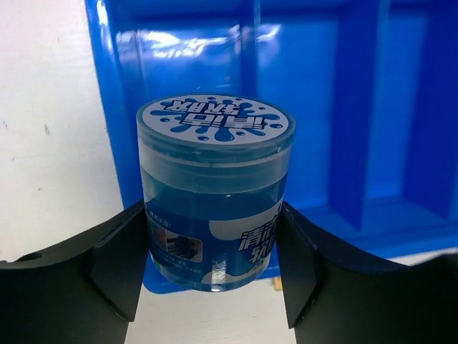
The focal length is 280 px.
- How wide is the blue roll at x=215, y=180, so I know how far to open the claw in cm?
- ~5.7 cm.
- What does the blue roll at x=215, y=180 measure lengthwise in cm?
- ~8.8 cm.
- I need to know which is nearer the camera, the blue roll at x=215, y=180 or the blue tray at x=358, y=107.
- The blue roll.
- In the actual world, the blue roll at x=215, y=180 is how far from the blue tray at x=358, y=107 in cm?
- ~17.6 cm.
